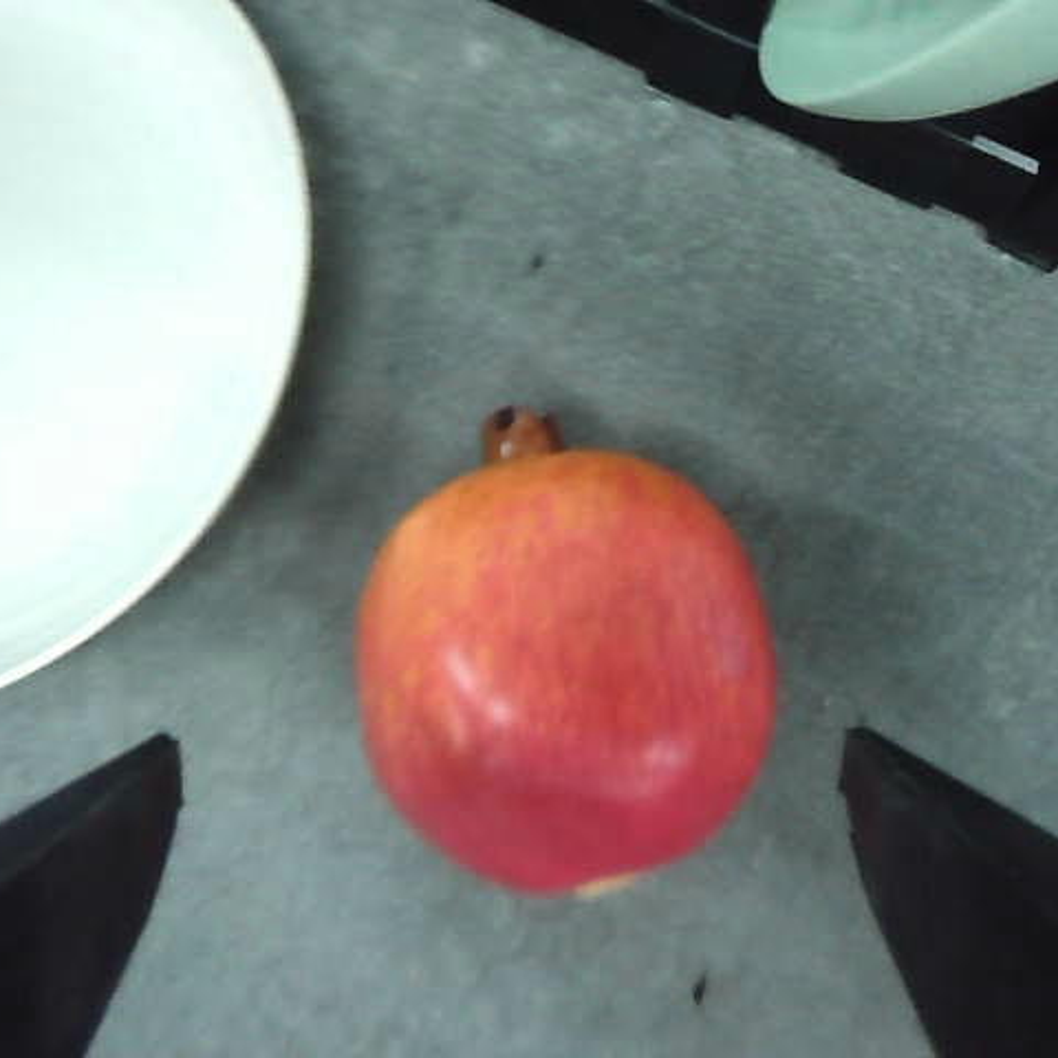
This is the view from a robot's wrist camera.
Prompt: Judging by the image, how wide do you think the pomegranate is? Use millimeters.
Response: 73 mm

